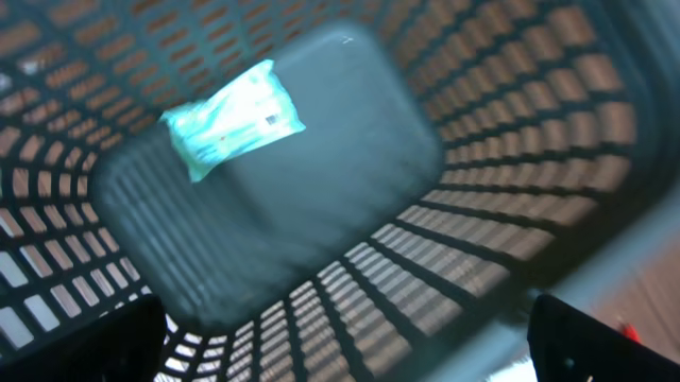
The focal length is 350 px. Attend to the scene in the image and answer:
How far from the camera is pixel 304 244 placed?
38.8 centimetres

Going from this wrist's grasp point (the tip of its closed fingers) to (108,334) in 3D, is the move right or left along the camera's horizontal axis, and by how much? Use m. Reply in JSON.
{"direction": "left", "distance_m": 0.048}

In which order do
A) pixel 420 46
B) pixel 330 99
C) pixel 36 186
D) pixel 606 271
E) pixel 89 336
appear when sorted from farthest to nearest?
pixel 330 99 > pixel 420 46 > pixel 36 186 > pixel 606 271 > pixel 89 336

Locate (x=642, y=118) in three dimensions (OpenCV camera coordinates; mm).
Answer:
(184, -45, 209)

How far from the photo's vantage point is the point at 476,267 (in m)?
0.213

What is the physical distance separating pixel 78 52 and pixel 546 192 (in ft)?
1.112

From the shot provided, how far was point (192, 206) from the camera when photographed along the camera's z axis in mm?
370

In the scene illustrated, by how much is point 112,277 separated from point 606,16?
437mm

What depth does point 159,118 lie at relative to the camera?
353mm

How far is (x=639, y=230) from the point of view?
171mm

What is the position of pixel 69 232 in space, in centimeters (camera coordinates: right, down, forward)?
(-24.1, 3.6, 30.3)

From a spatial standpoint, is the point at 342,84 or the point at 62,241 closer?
the point at 62,241

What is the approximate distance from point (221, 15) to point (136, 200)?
210mm

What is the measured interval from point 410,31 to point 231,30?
179 mm

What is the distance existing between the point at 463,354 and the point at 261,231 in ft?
0.883

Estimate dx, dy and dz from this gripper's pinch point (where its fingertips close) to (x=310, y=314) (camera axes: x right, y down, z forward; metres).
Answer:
(-0.025, 0.068, 0.192)

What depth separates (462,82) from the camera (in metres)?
0.332

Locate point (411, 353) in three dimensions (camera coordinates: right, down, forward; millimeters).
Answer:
(36, 82, 174)

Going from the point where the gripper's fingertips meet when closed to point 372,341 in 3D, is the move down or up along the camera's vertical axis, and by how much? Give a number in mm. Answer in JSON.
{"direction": "down", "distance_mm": 55}

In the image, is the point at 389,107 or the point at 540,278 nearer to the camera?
the point at 540,278

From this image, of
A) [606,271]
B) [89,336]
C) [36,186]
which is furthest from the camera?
[36,186]

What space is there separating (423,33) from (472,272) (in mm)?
246

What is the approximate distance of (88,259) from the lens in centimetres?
30.7

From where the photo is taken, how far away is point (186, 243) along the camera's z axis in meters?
0.368

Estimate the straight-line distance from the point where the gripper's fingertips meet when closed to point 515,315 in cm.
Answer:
10.7

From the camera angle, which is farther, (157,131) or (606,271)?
(157,131)

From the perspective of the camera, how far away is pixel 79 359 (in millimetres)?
65
